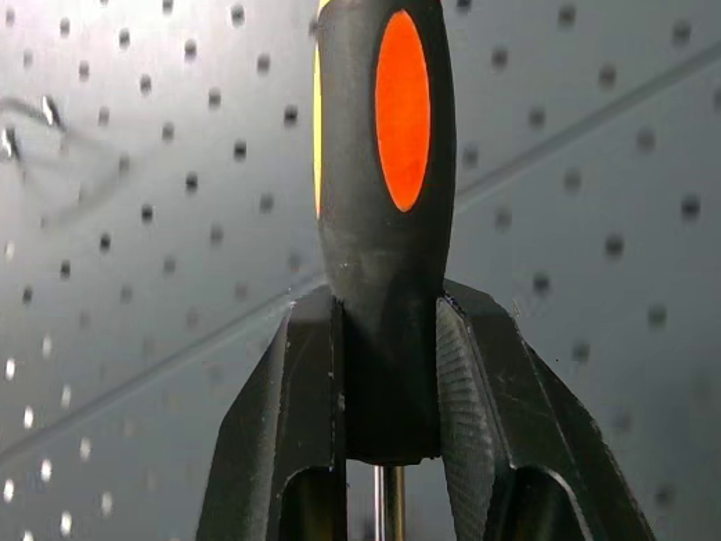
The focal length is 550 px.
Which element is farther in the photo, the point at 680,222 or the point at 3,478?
the point at 3,478

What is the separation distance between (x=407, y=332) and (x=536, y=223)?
114 millimetres

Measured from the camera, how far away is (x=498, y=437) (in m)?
0.06

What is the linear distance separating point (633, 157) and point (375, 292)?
131mm

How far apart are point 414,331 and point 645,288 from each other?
12.1 centimetres

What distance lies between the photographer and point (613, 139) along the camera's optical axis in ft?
0.59

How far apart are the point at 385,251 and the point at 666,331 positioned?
0.13 metres

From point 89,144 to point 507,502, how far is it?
237 millimetres

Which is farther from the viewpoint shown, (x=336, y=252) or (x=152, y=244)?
(x=152, y=244)

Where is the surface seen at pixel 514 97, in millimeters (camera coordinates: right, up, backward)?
(52, 59, -187)

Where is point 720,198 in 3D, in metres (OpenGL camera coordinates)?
(0.111, 0.022, -0.172)

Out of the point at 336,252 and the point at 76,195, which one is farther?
the point at 76,195

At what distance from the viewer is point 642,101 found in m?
0.18

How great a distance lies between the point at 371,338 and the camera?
86mm

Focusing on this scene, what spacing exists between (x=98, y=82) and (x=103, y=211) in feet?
0.19

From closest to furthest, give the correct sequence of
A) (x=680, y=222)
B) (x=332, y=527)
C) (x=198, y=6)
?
(x=332, y=527) < (x=680, y=222) < (x=198, y=6)

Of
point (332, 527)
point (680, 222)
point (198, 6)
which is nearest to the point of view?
point (332, 527)

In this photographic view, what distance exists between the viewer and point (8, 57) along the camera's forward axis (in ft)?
0.82

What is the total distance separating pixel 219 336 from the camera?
219mm

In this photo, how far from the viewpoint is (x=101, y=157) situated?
23.6cm

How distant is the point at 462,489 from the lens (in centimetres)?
7.5

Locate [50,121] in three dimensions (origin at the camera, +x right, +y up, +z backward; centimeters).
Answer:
(-14.4, 7.0, -24.4)

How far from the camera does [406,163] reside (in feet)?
0.28
